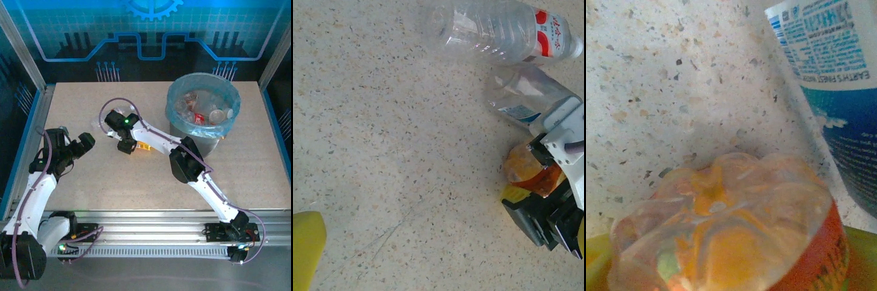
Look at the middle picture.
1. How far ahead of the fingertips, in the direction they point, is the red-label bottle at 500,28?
It's 0.203 m.
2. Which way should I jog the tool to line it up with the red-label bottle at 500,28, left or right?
I'm going with right.
